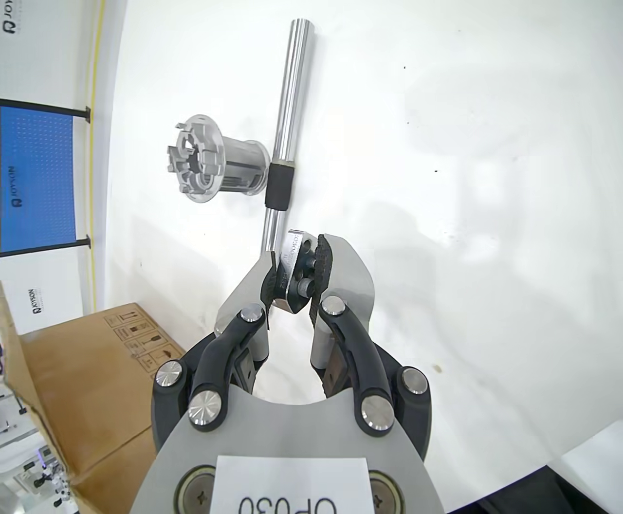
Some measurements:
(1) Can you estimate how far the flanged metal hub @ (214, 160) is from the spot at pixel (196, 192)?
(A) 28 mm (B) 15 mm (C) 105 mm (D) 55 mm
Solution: (A) 28 mm
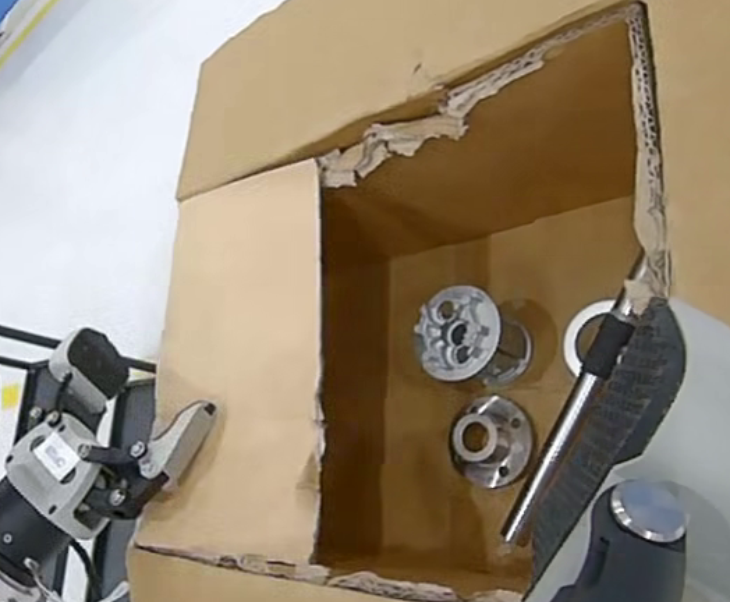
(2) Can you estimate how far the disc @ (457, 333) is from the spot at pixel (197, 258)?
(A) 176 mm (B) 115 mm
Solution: (A) 176 mm
